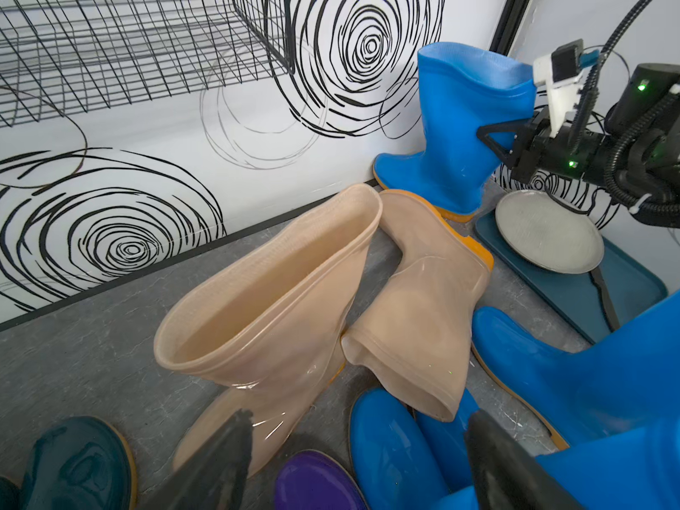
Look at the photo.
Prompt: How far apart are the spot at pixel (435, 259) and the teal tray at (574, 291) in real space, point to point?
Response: around 27.6 cm

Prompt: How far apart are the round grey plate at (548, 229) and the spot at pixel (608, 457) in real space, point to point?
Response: around 50.7 cm

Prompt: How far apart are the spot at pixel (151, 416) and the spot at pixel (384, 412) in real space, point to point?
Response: around 29.3 cm

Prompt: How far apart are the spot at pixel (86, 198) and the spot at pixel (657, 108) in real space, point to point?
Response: around 70.2 cm

